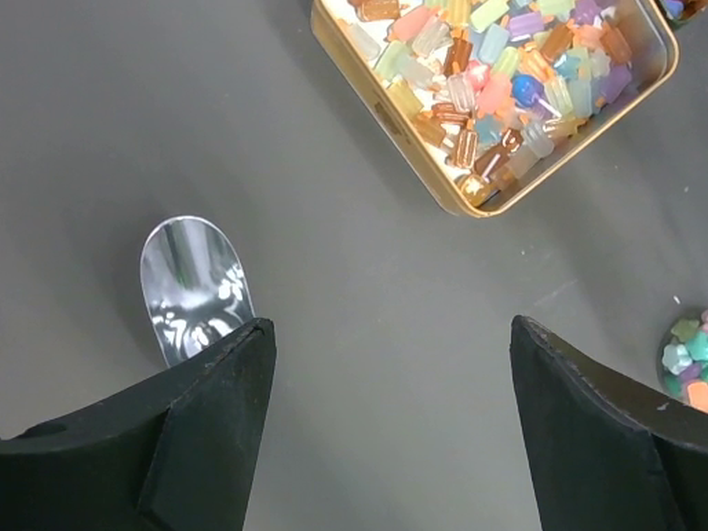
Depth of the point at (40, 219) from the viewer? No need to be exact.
roughly 14 in
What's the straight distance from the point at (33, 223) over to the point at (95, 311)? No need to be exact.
roughly 3 in
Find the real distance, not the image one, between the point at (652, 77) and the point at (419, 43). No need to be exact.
roughly 7 in
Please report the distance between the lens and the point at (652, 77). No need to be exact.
roughly 14 in
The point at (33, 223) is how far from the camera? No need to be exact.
roughly 14 in
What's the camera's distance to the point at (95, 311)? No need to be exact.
roughly 14 in
